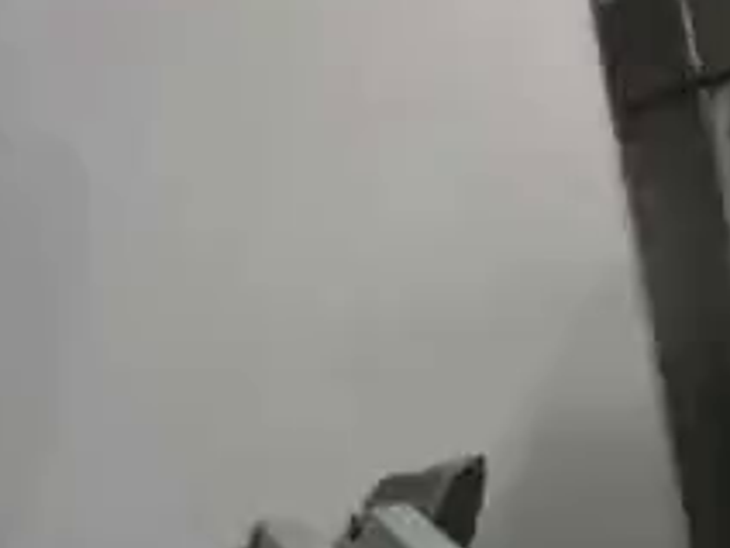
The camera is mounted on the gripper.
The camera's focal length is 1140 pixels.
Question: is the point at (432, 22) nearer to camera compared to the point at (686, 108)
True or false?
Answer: false

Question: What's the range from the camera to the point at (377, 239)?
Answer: 1.4 m

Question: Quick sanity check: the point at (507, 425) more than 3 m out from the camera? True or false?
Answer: false

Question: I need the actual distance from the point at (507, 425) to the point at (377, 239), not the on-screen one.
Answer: 0.3 m

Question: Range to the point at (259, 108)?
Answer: 1.5 m

